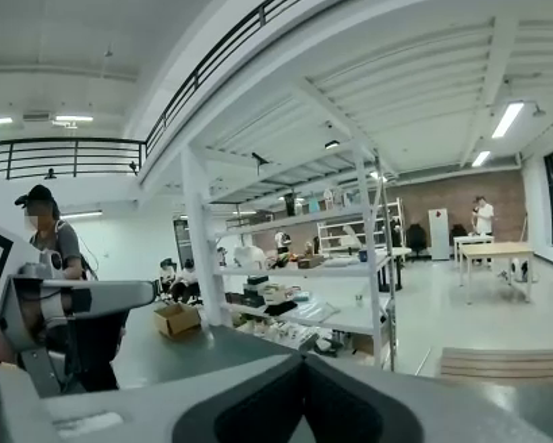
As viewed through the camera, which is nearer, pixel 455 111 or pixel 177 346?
pixel 177 346

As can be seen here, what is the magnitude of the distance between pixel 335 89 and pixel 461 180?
4.763 meters

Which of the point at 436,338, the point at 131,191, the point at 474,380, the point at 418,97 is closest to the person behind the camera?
the point at 474,380

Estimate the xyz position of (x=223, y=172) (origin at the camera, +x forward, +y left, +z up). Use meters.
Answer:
(4.415, 1.147, 1.065)

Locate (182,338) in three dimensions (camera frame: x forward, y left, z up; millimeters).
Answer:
(2106, 1154, -1333)

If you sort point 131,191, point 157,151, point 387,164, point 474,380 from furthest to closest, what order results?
point 387,164, point 131,191, point 157,151, point 474,380

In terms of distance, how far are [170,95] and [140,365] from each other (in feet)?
14.893

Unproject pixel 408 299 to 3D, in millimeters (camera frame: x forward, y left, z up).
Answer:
(2752, -2145, -1231)

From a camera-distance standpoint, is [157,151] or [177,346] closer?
[177,346]

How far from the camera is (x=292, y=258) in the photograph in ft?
6.918

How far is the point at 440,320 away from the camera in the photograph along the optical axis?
6.113ft

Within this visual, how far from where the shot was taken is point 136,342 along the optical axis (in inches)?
81.61

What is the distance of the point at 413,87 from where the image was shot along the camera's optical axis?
1.949 meters

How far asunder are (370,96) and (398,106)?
0.518m

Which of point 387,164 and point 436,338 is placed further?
point 387,164

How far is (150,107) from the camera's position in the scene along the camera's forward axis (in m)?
3.975

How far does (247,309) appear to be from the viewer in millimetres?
2014

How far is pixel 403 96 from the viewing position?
7.087 ft

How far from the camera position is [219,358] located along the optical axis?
1592 millimetres

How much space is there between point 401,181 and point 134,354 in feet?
22.217

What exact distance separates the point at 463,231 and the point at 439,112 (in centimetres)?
372.3

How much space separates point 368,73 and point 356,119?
96.0 centimetres

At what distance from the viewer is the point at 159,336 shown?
2196 millimetres
